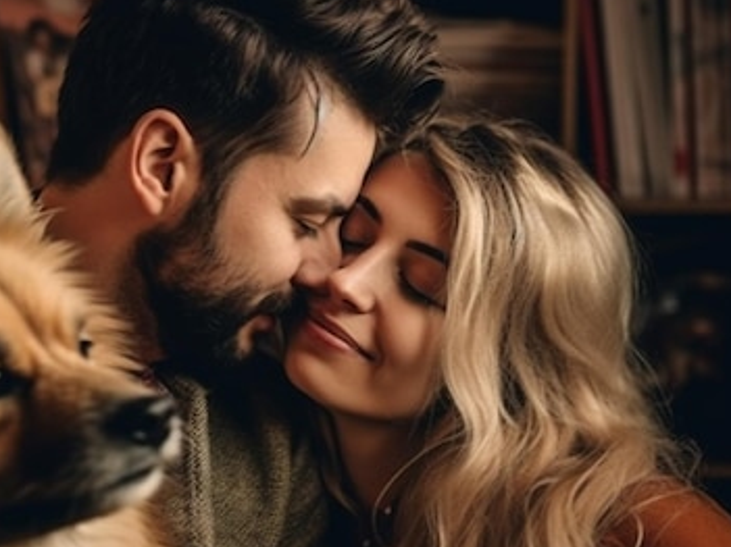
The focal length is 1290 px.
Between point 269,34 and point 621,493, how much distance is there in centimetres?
79

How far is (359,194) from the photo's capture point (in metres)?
1.84

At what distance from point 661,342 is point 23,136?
1400 millimetres

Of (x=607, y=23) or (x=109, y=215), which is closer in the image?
(x=109, y=215)

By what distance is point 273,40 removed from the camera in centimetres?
183

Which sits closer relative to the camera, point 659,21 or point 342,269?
point 342,269

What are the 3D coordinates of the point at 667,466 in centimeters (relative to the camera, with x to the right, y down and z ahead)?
(43, 28, 186)

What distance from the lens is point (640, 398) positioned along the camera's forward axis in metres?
1.94

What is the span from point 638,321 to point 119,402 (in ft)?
5.41

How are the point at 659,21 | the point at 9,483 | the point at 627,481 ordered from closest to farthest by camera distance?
the point at 9,483 < the point at 627,481 < the point at 659,21

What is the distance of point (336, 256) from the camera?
5.97 ft

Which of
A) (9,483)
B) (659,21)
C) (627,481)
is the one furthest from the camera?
(659,21)

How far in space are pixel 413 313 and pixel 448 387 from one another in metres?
0.12

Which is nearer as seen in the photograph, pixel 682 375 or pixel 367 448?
pixel 367 448

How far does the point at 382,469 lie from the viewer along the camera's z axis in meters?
1.87

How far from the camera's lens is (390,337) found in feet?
5.77

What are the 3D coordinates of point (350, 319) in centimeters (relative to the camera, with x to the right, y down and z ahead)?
(-2, 6, 175)

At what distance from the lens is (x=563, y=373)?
1823mm

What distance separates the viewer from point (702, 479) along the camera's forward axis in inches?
105

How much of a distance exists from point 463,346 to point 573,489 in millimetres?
236

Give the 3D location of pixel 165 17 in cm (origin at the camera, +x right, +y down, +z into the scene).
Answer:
(-28, -36, 183)

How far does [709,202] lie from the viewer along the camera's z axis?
2577mm

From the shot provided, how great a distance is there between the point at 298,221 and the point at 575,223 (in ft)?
1.28
